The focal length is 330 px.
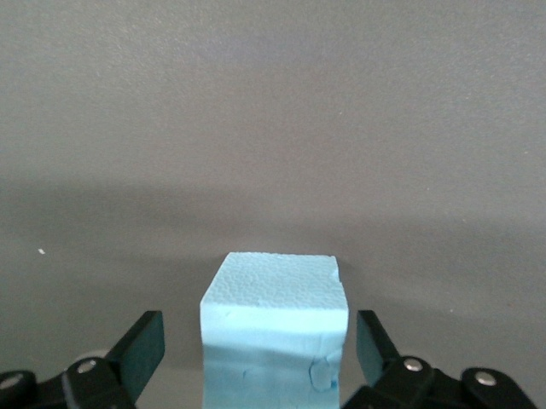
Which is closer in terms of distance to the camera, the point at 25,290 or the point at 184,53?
the point at 184,53

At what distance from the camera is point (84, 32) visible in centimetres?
16.6

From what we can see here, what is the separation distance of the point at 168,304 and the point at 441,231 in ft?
0.52

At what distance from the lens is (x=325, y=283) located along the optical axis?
14.9 cm

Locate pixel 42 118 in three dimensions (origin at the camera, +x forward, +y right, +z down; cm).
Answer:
(17.5, -12.5, -4.7)

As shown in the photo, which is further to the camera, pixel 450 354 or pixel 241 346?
pixel 450 354

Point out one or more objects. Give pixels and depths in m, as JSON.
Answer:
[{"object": "blue block", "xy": [275, 328], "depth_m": 0.126}]

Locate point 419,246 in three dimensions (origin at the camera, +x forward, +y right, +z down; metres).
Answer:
(0.179, 0.078, 0.022)

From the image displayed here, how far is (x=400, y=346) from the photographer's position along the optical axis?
0.19 meters

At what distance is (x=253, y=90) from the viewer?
16.7 centimetres

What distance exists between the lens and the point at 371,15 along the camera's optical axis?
15.8cm

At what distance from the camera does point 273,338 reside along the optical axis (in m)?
0.13

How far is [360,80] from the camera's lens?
0.16 m

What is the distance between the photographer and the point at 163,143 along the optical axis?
0.17 meters

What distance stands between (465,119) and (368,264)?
0.294 feet

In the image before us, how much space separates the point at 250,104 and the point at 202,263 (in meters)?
0.09

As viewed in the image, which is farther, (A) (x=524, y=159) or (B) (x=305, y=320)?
(A) (x=524, y=159)

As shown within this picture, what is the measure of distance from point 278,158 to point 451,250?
10.6cm
